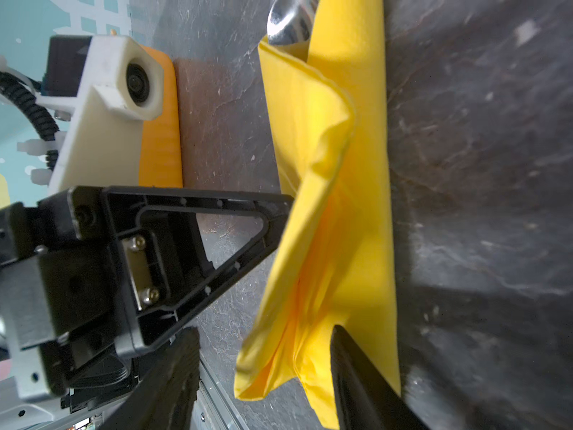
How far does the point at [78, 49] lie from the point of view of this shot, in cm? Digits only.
10.3
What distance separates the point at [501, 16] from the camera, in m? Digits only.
0.068
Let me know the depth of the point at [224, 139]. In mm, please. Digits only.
199
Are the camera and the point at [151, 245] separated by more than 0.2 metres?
no
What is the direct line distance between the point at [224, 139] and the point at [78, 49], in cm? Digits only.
10.7
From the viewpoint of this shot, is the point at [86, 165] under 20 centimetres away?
yes
